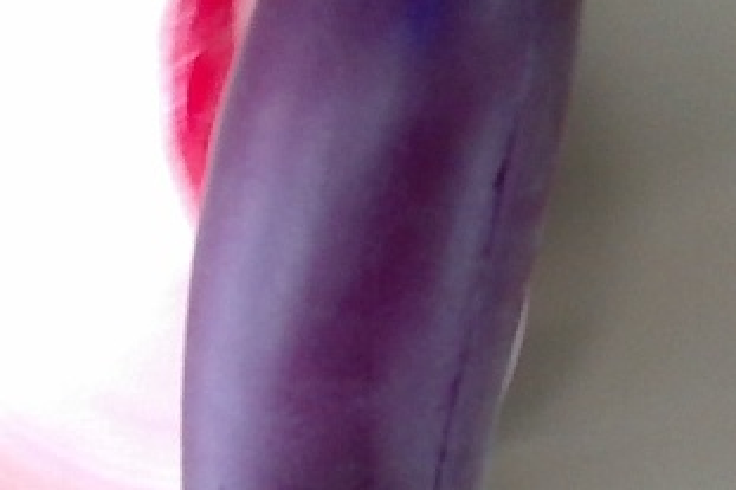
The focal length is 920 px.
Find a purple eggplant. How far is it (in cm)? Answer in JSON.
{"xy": [396, 98], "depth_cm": 9.6}
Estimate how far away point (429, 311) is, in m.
0.109
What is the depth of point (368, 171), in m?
0.099
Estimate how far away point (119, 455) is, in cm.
29.7
